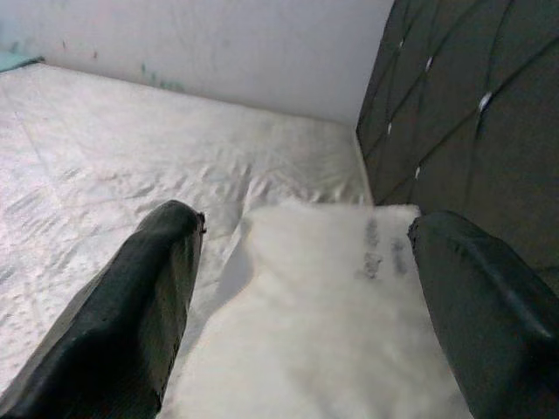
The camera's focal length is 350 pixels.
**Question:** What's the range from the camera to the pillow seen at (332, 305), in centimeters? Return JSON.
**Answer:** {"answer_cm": 38.9}

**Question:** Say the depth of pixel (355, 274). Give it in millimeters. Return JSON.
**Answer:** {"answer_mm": 435}

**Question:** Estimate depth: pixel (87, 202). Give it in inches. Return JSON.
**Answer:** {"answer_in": 28.5}

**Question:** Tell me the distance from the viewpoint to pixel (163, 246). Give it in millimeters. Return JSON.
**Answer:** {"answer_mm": 74}

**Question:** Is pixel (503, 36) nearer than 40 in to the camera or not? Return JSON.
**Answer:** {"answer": true}

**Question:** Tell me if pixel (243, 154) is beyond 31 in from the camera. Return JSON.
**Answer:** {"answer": true}

